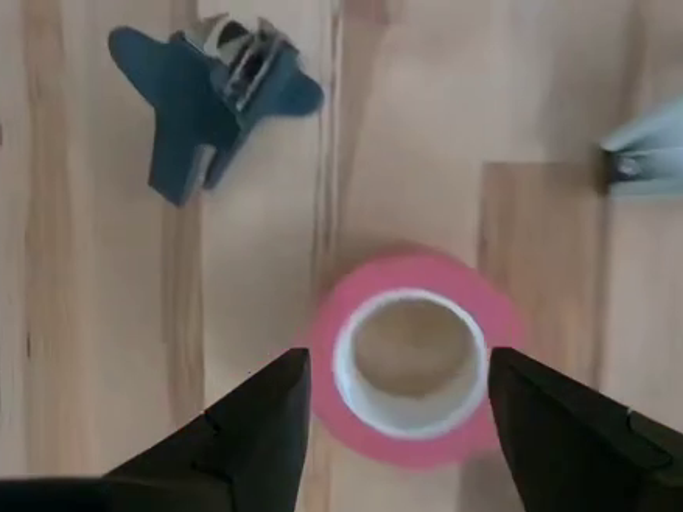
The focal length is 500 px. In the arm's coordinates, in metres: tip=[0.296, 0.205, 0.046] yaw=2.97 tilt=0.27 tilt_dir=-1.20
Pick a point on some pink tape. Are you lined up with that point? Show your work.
Pink tape: at (413, 355)
Where the gripper would land: (416, 315)
Gap right in the picture ≈ -0.001 m
Gap up in the picture ≈ -0.013 m
Picture right, in the arm's axes = (cos(yaw), sin(yaw)) = (cos(2.97), sin(2.97)) = (-0.985, 0.171)
Picture up, in the arm's axes = (-sin(yaw), cos(yaw)) = (-0.171, -0.985)
Move = gap right * picture right + gap up * picture up = -0.001 * (-0.985, 0.171) + (-0.013) * (-0.171, -0.985) = (0.003, 0.013) m
Goal = tip + move = (0.296, 0.205) + (0.003, 0.013) = (0.299, 0.218) m
Distance to move = sqrt(0.003^2 + 0.013^2) = 0.013 m
Lined up (within 0.02 m)? 0.013 < 0.02, so yes
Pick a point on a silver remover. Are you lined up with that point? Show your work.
Silver remover: at (677, 139)
Where the gripper would land: (416, 315)
Gap right in the picture ≈ 0.071 m
Gap up in the picture ≈ 0.053 m
Picture right, in the arm's axes = (cos(yaw), sin(yaw)) = (cos(2.97), sin(2.97)) = (-0.985, 0.171)
Picture up, in the arm's axes = (-sin(yaw), cos(yaw)) = (-0.171, -0.985)
Move = gap right * picture right + gap up * picture up = 0.071 * (-0.985, 0.171) + 0.053 * (-0.171, -0.985) = (-0.079, -0.040) m
Goal = tip + move = (0.296, 0.205) + (-0.079, -0.040) = (0.217, 0.165) m
Distance to move = sqrt((-0.079)^2 + (-0.040)^2) = 0.089 m
Lined up (within 0.02 m)? 0.089 >= 0.02, so no
